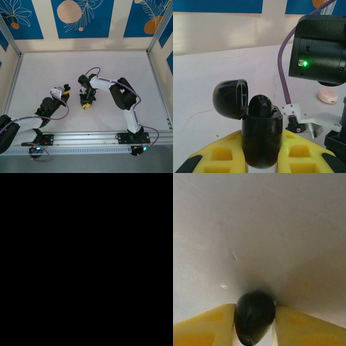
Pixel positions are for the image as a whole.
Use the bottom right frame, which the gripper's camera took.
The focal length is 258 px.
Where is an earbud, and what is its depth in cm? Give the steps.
Pixel: (254, 311)
Opposite edges: (254, 290), (254, 345)
Apparent span = 345 - 290 = 55 px
Physical span: about 1.8 cm
Depth = focal length * physical span / apparent span = 258 * 1.8 / 55 = 8.4 cm
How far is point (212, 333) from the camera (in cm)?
7.0
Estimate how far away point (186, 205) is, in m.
0.071
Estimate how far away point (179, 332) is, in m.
0.070
